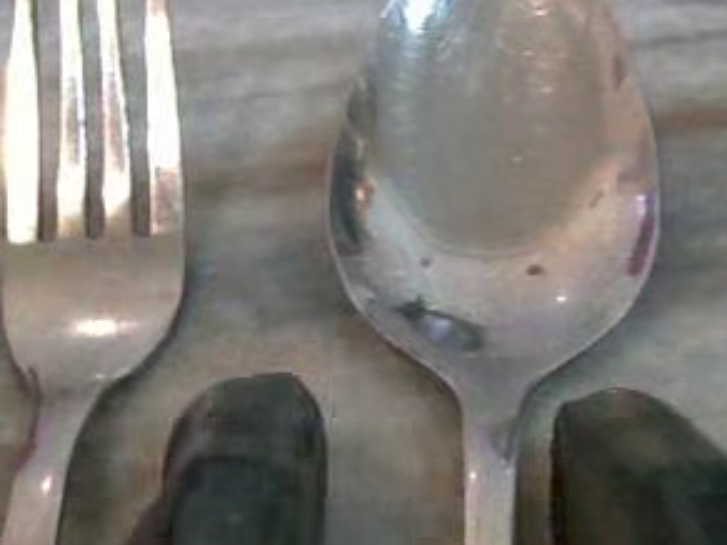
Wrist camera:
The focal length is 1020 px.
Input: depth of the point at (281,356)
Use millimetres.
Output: 112 mm.
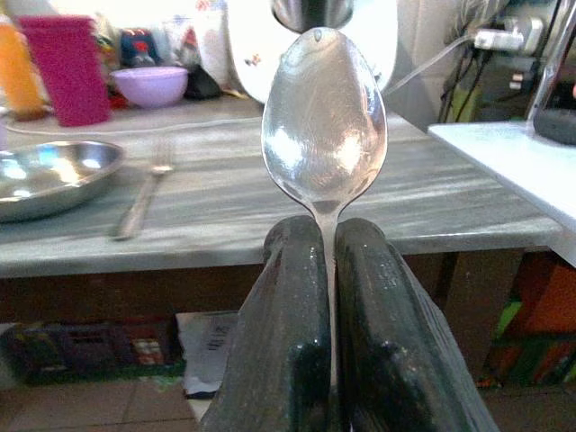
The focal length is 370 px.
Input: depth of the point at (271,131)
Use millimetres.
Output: 124 mm.
